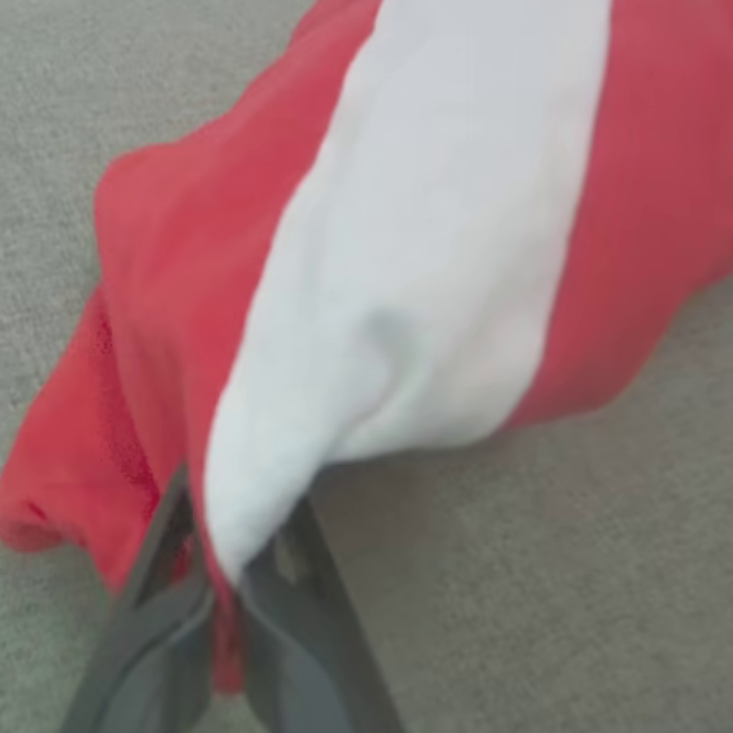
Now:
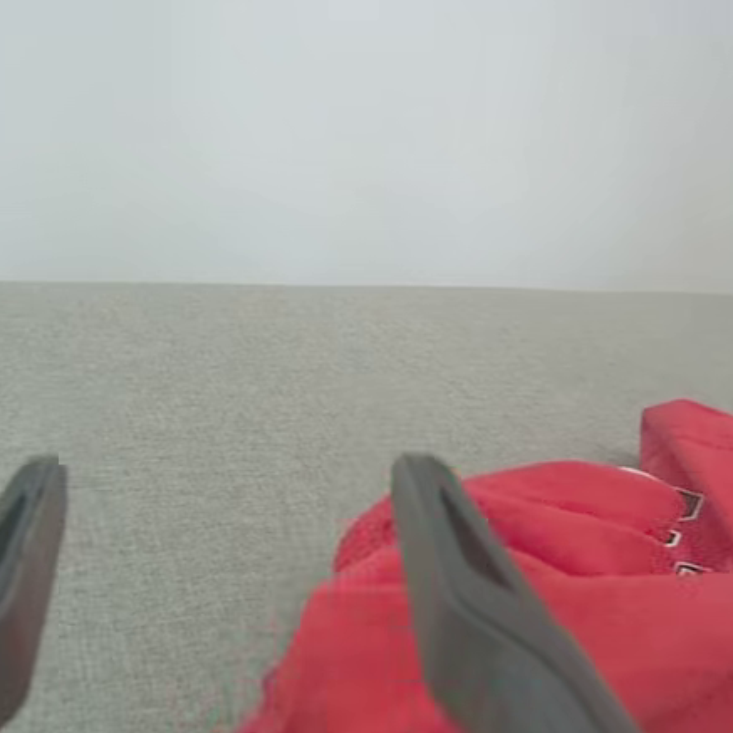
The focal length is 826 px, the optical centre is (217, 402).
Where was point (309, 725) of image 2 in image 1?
moved
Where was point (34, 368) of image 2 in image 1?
out of view
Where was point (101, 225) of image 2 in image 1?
out of view
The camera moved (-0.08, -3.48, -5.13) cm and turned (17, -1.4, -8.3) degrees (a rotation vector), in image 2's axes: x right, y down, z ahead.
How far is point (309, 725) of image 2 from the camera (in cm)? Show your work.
Match in image 1: it moved, so can't triangulate
Depth by eye ≈ 13.2 cm
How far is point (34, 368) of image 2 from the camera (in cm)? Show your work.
Match in image 1: out of view, so can't triangulate
Depth by eye ≈ 34.7 cm
